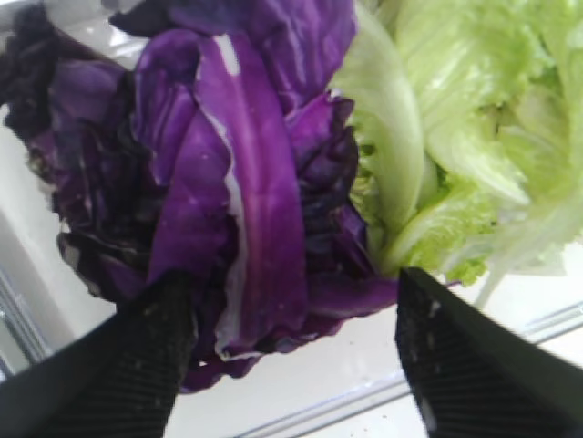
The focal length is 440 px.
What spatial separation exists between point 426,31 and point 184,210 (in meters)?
0.080

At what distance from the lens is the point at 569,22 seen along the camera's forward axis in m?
0.112

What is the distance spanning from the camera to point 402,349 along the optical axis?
0.116 metres

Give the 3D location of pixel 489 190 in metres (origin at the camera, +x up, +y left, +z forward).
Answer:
(0.002, -0.060, 0.137)

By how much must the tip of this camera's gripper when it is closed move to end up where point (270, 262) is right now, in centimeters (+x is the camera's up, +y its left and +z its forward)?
(1.0, 0.7, 0.3)

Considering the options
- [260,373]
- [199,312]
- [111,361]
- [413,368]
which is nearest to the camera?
[111,361]

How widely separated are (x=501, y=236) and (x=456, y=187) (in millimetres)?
25

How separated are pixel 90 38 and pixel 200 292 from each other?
8.2cm

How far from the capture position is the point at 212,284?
5.18 inches

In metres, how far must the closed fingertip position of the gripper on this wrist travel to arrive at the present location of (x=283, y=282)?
0.009

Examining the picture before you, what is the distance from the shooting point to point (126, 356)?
77mm

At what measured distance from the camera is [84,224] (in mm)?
124

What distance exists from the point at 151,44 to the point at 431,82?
0.247 ft

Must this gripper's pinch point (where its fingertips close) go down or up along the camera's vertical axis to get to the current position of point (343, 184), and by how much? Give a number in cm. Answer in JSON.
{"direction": "up", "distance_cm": 3.2}

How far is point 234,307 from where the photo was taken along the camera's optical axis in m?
0.132

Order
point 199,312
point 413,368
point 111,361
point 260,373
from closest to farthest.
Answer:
point 111,361 < point 413,368 < point 199,312 < point 260,373

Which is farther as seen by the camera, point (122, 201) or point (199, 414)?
point (199, 414)

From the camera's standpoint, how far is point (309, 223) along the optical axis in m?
0.130

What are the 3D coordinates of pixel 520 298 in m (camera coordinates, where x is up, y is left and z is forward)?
(-0.044, -0.100, 0.197)

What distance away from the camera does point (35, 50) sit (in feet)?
0.351

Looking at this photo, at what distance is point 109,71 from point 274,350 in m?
0.095

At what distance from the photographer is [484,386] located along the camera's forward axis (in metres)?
0.073

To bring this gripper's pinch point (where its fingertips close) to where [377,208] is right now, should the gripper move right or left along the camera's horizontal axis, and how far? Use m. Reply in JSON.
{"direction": "right", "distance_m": 0.028}

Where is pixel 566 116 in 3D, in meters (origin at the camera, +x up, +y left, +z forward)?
(0.023, -0.077, 0.127)

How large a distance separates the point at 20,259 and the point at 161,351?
0.276ft

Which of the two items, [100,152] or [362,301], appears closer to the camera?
[100,152]

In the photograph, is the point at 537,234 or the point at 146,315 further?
the point at 537,234
